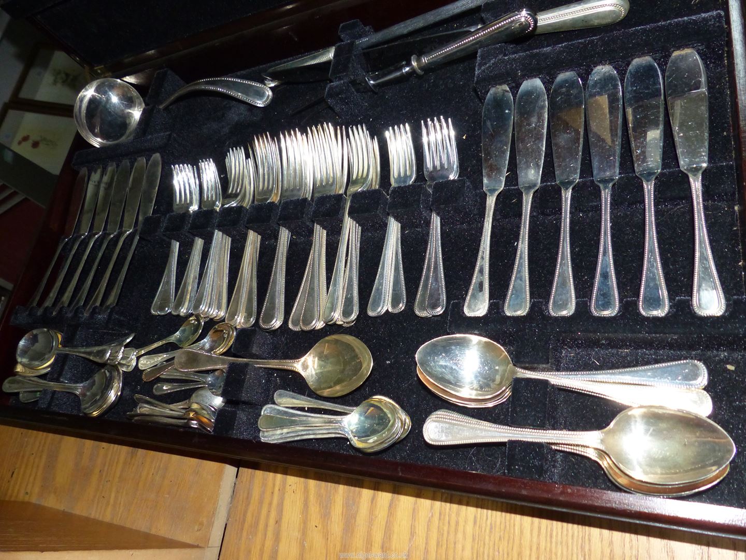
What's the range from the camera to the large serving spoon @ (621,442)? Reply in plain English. Its depth is about 0.504 meters.
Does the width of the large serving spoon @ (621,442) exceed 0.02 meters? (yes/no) Yes
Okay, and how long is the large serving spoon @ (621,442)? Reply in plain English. Best guess, 0.208 meters.
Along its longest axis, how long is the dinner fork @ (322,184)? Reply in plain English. It comes to about 0.195 meters.
